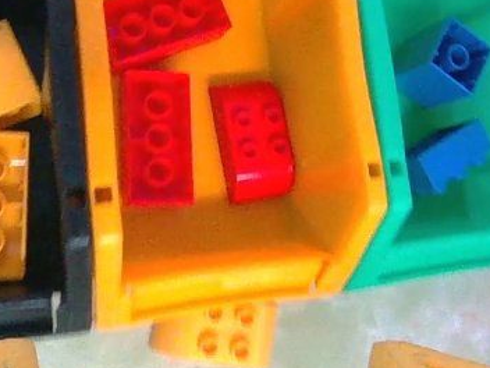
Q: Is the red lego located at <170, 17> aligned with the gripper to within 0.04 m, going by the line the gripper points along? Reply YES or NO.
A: YES
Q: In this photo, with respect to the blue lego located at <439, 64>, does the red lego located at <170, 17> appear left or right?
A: Left
